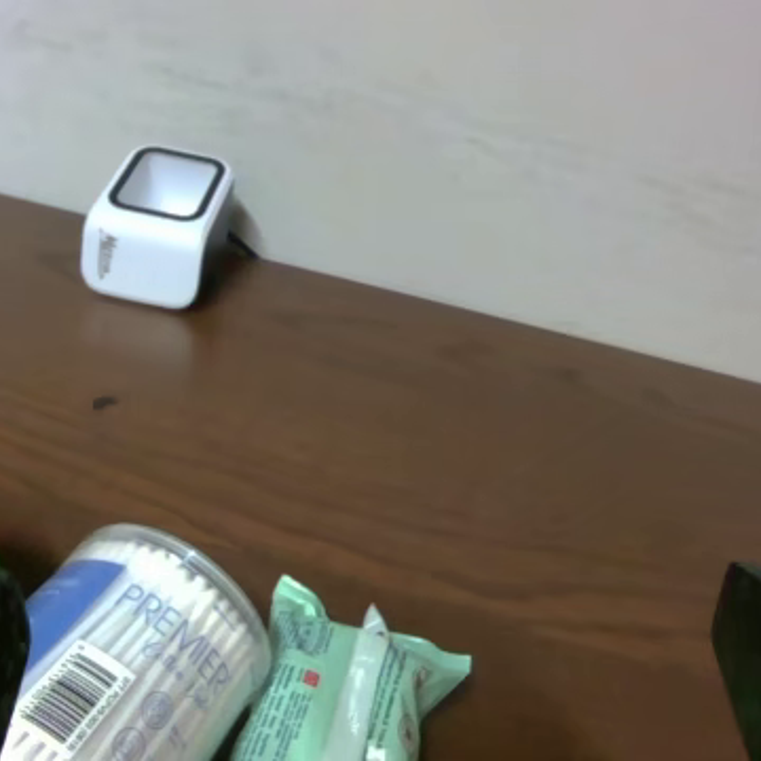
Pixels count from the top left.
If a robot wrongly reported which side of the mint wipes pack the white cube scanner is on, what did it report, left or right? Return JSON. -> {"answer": "right"}
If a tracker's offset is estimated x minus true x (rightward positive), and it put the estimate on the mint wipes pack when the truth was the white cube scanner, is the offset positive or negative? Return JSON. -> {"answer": "positive"}
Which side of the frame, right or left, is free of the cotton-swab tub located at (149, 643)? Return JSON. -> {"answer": "right"}
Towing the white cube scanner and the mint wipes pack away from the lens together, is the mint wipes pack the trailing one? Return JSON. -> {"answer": "yes"}
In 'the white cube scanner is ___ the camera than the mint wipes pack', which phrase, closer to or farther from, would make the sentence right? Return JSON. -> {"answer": "farther from"}
